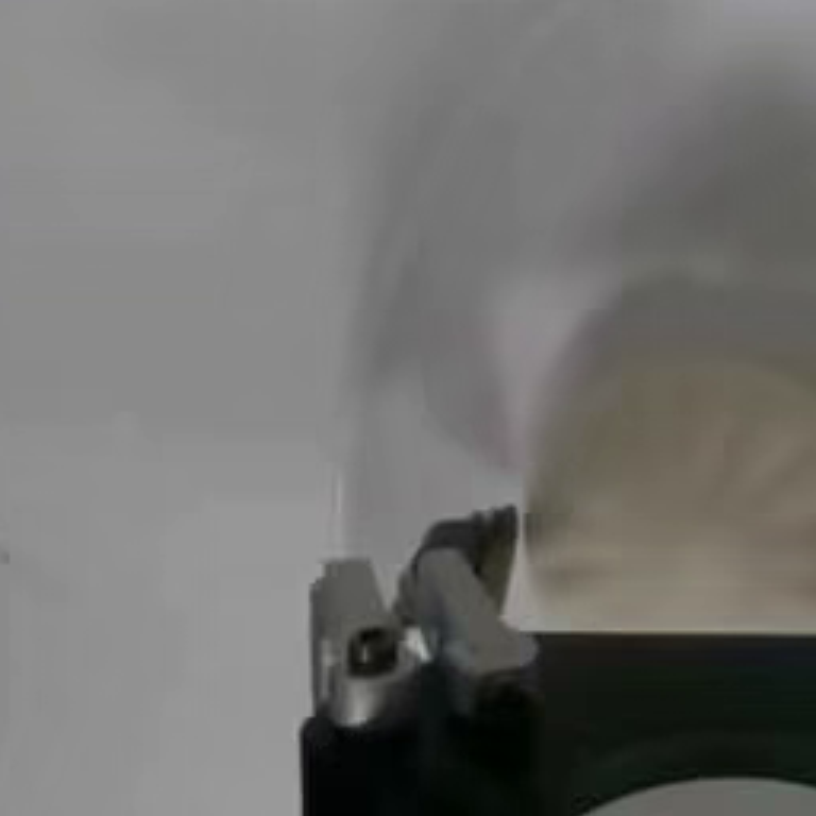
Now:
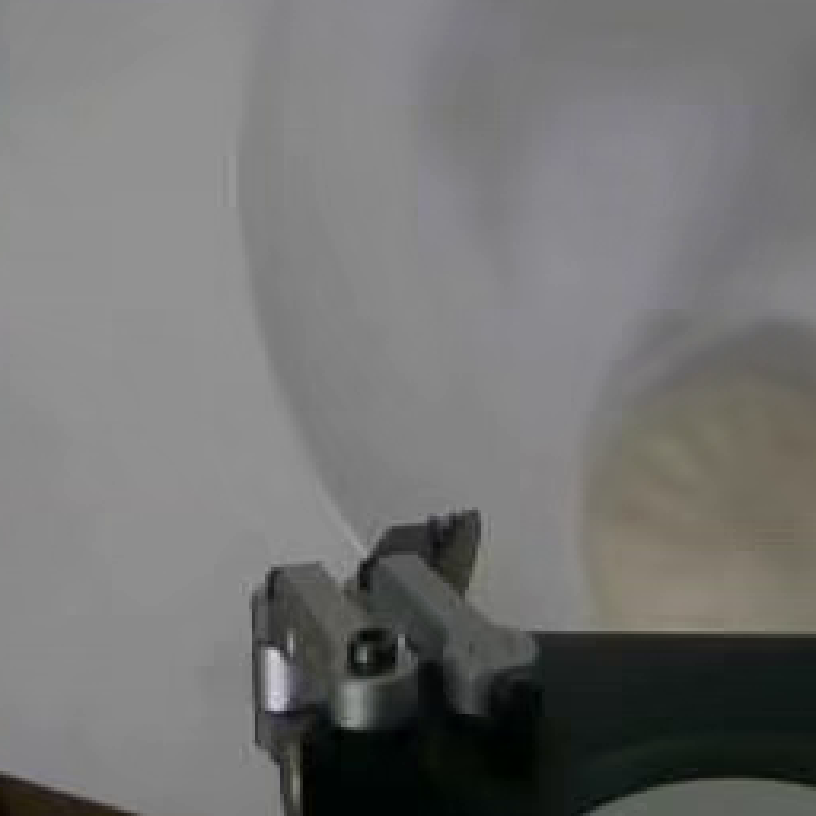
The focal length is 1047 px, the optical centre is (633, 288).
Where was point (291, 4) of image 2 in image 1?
[380, 458]
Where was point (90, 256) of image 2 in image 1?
[208, 767]
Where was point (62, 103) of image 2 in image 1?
[144, 604]
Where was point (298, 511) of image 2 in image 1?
out of view
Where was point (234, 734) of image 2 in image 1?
out of view
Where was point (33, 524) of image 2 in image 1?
out of view
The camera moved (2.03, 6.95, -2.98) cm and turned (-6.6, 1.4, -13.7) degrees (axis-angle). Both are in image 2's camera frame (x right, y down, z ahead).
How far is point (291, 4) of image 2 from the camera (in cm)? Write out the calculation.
Match in image 1: (380, 458)
Lens distortion: small
With the camera's turn undone = (380, 458) rotated by (6.6, -1.4, 13.7) degrees = (336, 270)
Shift in y = 270 − 4 = 266 px
Pixels from centre = 270 − 288 = -18 px
Depth = (focal length × move down − pixels from centre × move ahead) / shift = (1047 × 6.95 − (-18) × (-2.98)) / 266 = (7276.65 − 53.64) / 266 = 7223.01 / 266 = 27.2 cm
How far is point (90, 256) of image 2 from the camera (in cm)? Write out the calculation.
Match in image 1: (208, 767)
Lens distortion: small
With the camera's turn undone = (208, 767) rotated by (6.6, -1.4, 13.7) degrees = (110, 522)
Shift in y = 522 − 256 = 266 px
Pixels from centre = 522 − 288 = 234 px
Depth = (focal length × move down − pixels from centre × move ahead) / shift = (1047 × 6.95 − 234 × (-2.98)) / 266 = (7276.65 − (-697.32)) / 266 = 7973.97 / 266 = 30.0 cm
